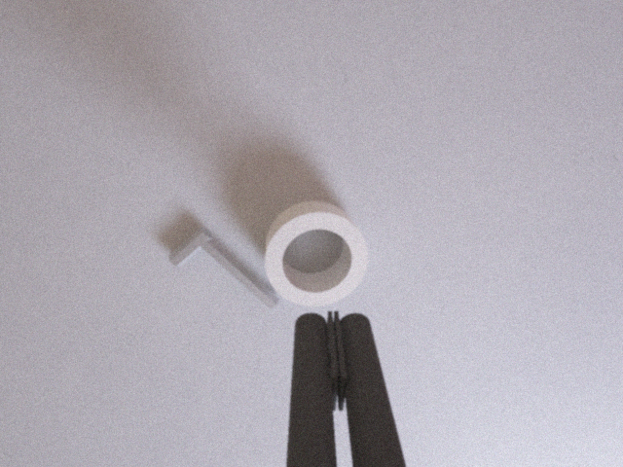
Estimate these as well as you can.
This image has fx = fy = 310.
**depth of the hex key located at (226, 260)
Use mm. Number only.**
148

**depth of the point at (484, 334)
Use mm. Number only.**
193

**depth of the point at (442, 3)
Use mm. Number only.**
126

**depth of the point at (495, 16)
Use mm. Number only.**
130

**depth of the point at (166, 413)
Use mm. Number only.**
186

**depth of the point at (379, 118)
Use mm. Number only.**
139

